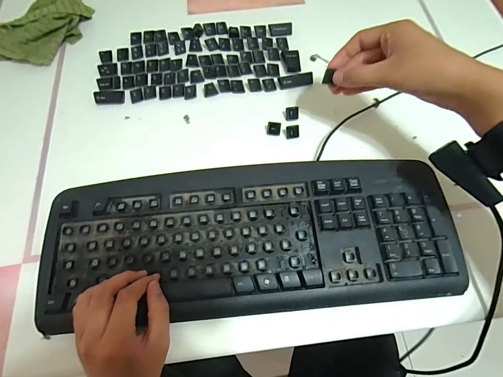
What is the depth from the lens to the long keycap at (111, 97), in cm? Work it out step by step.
Edges: (93, 98), (124, 97)
Actual size parallel to the image plane ~ 4.4 cm
Apparent size = sqrt((124 - 93)**2 + (98 - 97)**2) = 31 px
Focal length ~ 290 px
Depth = focal length * actual size / apparent size = 290 * 4.4 / 31 = 41.2 cm
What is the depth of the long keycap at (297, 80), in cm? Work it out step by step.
Edges: (278, 84), (312, 77)
Actual size parallel to the image plane ~ 5.1 cm
Apparent size = sqrt((312 - 278)**2 + (84 - 77)**2) = 35 px
Depth = focal length * actual size / apparent size = 290 * 5.1 / 35 = 42.3 cm
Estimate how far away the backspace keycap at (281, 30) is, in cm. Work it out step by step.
Edges: (268, 30), (292, 28)
Actual size parallel to the image plane ~ 3.7 cm
Apparent size = sqrt((292 - 268)**2 + (30 - 28)**2) = 24 px
Depth = focal length * actual size / apparent size = 290 * 3.7 / 24 = 44.7 cm
